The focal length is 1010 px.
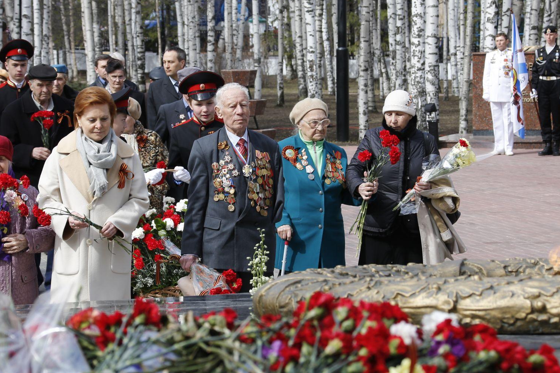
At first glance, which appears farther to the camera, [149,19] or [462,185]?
[149,19]

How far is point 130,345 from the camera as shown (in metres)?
2.29

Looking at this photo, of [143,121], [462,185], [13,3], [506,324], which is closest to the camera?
[506,324]

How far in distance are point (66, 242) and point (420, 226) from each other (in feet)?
7.36

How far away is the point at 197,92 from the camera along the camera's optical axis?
716cm

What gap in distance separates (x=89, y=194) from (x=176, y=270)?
1.60 m

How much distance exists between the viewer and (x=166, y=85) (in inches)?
381

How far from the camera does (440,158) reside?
6477mm

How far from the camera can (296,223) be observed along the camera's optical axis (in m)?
6.27

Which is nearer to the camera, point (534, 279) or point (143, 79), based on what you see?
point (534, 279)

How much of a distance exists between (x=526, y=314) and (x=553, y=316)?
0.28 ft

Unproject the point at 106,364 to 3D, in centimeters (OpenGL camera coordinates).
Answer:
(-38, -39, -226)

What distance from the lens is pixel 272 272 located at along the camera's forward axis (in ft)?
21.4

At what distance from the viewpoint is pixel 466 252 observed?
8927mm

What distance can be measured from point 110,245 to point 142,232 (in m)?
0.45

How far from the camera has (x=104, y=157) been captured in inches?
217

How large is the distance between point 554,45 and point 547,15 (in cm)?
1019

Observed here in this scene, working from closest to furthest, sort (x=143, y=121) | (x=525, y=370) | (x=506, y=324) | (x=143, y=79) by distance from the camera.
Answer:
(x=525, y=370) < (x=506, y=324) < (x=143, y=121) < (x=143, y=79)

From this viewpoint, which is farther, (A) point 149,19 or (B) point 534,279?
(A) point 149,19

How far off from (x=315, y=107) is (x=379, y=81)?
1193 inches

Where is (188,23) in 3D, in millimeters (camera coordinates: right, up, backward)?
(-2080, 3694, -22799)

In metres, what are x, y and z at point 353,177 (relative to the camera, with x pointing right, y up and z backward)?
(0.46, 0.05, -6.33)

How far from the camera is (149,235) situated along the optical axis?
6.27 metres
